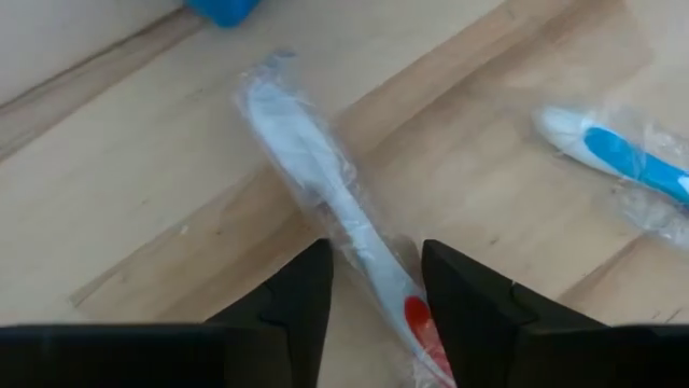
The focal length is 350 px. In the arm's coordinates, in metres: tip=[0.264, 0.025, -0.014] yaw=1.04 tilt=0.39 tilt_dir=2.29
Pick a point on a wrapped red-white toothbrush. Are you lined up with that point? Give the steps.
Wrapped red-white toothbrush: pixel (335, 205)
Going straight down, the gripper lands at: (379, 258)
Gap right in the picture ≈ -0.015 m
Gap up in the picture ≈ 0.017 m
Picture right, in the arm's axes = (cos(yaw), sin(yaw)) = (cos(1.04), sin(1.04)) = (0.506, 0.862)
Picture up, in the arm's axes = (-sin(yaw), cos(yaw)) = (-0.862, 0.506)
Move = gap right × picture right + gap up × picture up = -0.015 × (0.506, 0.862) + 0.017 × (-0.862, 0.506) = (-0.022, -0.004) m
Target = tip + move = (0.264, 0.025) + (-0.022, -0.004) = (0.242, 0.021) m
Distance to move = √((-0.022)² + (-0.004)²) = 0.022 m
Lined up (within 0.02 m)? 0.022 ≥ 0.02, so no
